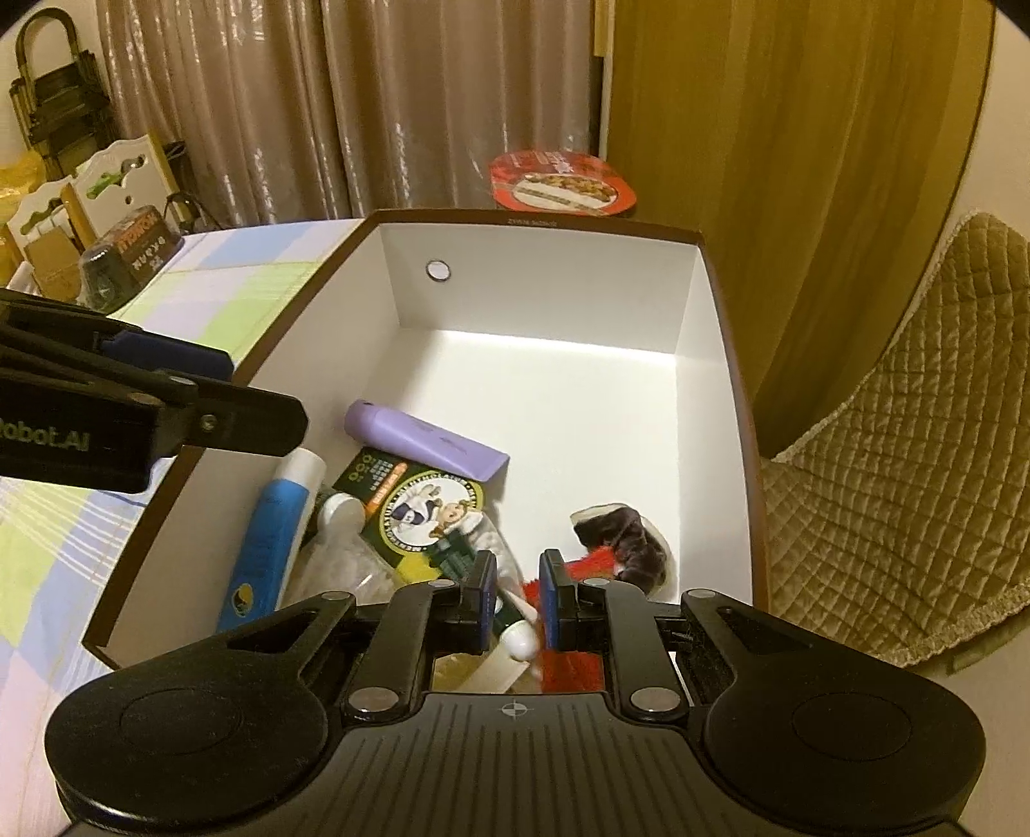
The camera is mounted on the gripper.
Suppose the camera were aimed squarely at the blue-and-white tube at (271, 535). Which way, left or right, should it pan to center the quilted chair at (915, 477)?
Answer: Right
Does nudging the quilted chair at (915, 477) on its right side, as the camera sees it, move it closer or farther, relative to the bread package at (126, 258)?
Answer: Closer
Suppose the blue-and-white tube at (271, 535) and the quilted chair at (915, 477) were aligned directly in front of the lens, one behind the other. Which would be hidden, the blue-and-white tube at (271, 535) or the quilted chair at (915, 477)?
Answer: The quilted chair
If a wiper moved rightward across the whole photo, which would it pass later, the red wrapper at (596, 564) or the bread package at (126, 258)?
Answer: The red wrapper
